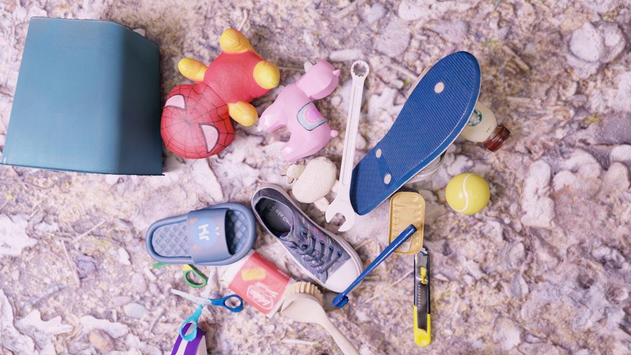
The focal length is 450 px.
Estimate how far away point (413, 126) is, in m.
0.632
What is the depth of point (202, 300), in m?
0.777
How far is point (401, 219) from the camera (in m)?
0.695
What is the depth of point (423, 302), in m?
0.745
